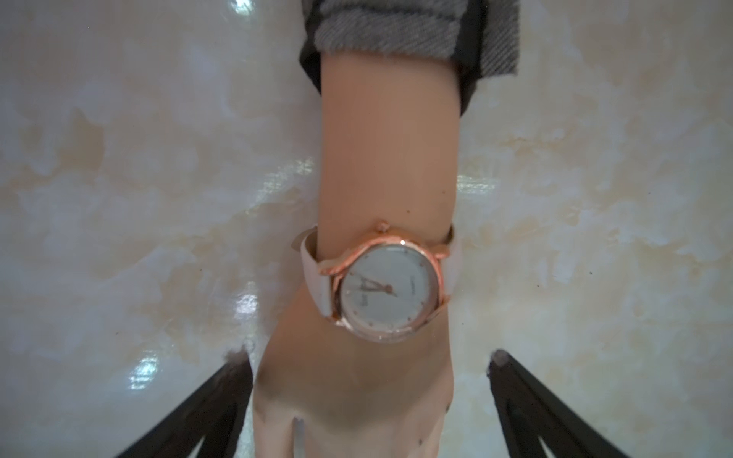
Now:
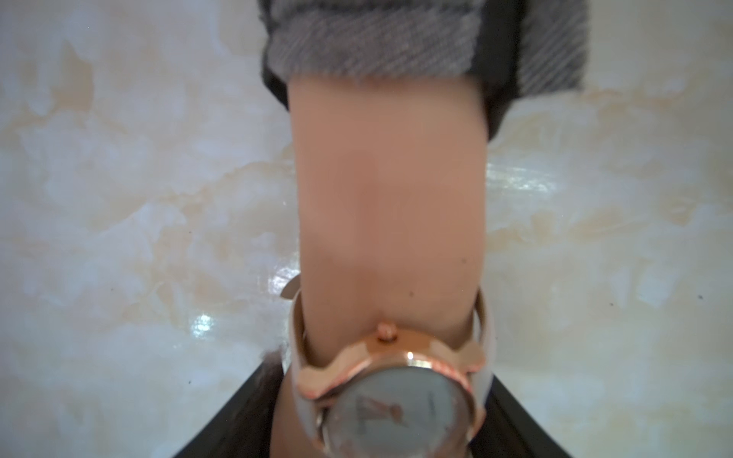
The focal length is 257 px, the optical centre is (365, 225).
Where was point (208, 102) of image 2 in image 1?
[217, 156]
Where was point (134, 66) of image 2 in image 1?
[145, 128]
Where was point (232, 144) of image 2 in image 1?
[240, 190]
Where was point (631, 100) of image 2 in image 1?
[534, 144]
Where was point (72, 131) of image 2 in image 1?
[78, 187]
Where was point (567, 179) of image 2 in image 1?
[499, 200]
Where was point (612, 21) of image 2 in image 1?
[517, 92]
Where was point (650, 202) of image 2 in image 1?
[553, 211]
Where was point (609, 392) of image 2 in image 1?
[543, 351]
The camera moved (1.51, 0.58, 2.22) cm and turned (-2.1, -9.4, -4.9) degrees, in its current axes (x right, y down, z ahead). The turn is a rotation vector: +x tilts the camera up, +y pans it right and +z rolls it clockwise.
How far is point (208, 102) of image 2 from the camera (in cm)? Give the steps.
Same point in image 1: (217, 156)
Lens distortion: small, but non-square pixels can throw off triangulation
Depth ≈ 9.0 cm
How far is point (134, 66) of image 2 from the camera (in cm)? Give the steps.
Same point in image 1: (145, 128)
Lens distortion: small, but non-square pixels can throw off triangulation
Depth ≈ 8.8 cm
